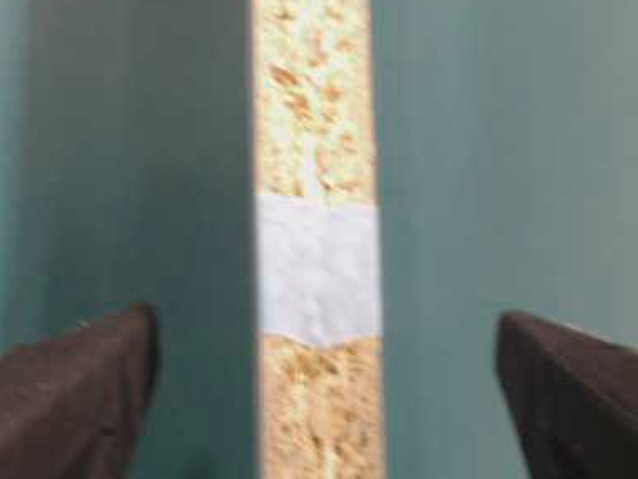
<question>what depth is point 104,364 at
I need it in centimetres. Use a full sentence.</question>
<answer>In this image, the depth of point 104,364 is roughly 11.2 centimetres.</answer>
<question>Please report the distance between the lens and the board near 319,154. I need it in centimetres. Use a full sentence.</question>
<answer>The depth of the board near 319,154 is 11.4 centimetres.</answer>
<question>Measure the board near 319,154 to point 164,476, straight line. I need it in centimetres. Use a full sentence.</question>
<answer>Between the board near 319,154 and point 164,476, the distance is 5.7 centimetres.</answer>
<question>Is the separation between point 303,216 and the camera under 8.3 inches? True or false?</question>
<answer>True</answer>
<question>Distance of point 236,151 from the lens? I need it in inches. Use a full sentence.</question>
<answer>In this image, the depth of point 236,151 is roughly 6.1 inches.</answer>
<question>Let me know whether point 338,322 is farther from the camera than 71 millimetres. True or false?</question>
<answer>True</answer>
